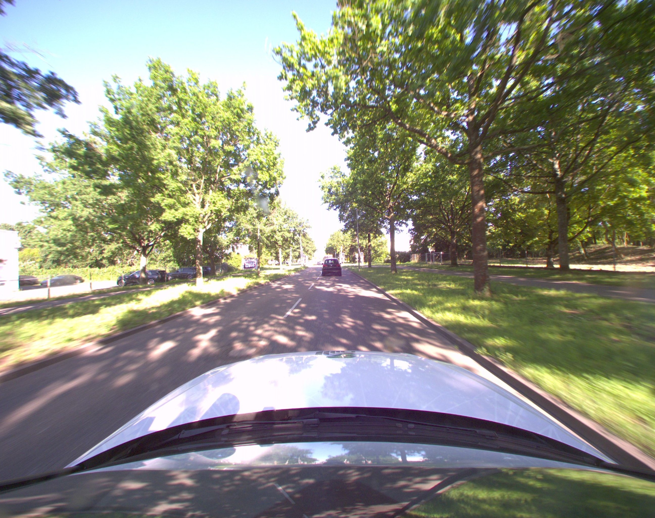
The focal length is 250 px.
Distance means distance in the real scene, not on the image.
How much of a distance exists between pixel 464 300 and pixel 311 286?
850 centimetres

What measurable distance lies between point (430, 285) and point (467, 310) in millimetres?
6100

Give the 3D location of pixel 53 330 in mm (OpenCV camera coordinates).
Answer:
(-6364, 1649, 5605)

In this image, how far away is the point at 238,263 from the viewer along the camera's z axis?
6255cm

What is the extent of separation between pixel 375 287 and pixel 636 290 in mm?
8983

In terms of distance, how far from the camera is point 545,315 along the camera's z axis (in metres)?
5.40

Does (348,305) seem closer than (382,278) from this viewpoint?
Yes

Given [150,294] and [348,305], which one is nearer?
[348,305]

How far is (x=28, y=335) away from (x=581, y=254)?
45577mm

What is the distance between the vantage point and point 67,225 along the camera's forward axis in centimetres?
1435

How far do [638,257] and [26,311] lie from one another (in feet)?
143

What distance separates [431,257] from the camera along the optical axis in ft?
144

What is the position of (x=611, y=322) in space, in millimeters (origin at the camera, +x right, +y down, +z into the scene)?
(5448, 1258, 4783)

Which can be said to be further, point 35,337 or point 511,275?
point 511,275

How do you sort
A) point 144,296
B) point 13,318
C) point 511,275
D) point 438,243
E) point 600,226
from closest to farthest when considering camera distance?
point 13,318 → point 144,296 → point 511,275 → point 600,226 → point 438,243

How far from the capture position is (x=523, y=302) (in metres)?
6.46

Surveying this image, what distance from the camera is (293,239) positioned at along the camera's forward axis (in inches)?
1489

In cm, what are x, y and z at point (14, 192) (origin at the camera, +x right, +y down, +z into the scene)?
(-2024, -409, 1560)

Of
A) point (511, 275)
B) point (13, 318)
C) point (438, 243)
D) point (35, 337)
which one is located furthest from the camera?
point (438, 243)

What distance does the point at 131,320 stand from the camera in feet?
21.7

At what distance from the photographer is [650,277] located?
33.8 ft

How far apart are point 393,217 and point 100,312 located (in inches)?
703

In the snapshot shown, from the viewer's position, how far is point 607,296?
668 centimetres
